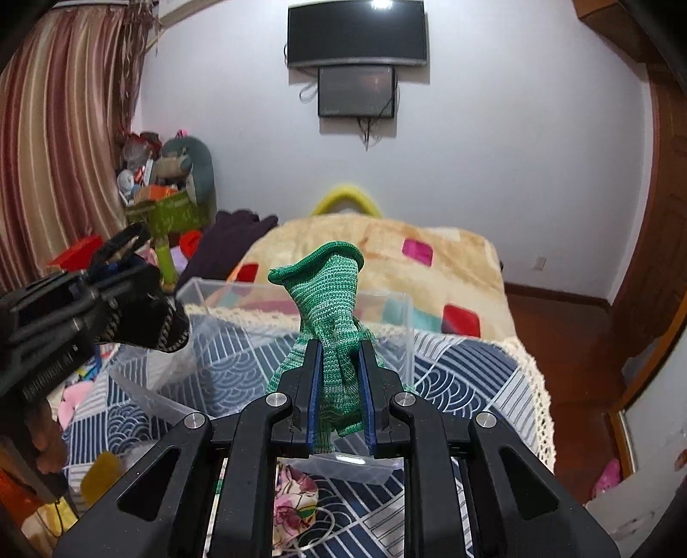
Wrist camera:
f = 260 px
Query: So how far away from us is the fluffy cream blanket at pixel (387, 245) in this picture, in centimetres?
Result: The distance from the camera to the fluffy cream blanket at pixel (387, 245) is 68.6 cm.
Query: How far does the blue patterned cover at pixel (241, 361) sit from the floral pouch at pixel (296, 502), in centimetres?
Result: The distance from the floral pouch at pixel (296, 502) to the blue patterned cover at pixel (241, 361) is 18.0 cm.
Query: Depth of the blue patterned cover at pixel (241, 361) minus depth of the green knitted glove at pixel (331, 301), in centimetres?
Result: Compared with the green knitted glove at pixel (331, 301), the blue patterned cover at pixel (241, 361) is farther from the lens by 15.1 cm.
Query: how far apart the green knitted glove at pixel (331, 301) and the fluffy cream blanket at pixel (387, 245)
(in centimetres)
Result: Going straight from the green knitted glove at pixel (331, 301) to the fluffy cream blanket at pixel (387, 245) covers 58.8 cm.
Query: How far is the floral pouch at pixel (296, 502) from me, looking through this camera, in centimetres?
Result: The floral pouch at pixel (296, 502) is at a depth of 12.3 cm.
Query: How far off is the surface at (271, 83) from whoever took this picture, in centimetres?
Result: The camera sees the surface at (271, 83) at a depth of 116.8 cm.
